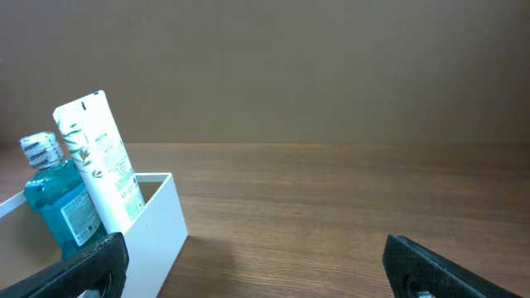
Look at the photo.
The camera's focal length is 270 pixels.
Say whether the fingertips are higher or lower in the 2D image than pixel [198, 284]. Higher.
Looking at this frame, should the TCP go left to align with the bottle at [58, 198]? Yes.
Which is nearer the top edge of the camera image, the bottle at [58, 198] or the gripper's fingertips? The bottle at [58, 198].
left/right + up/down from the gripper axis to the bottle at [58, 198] 8.7 inches to the left; 3.9 inches down.
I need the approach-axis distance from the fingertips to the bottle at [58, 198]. Around 6.5 inches.
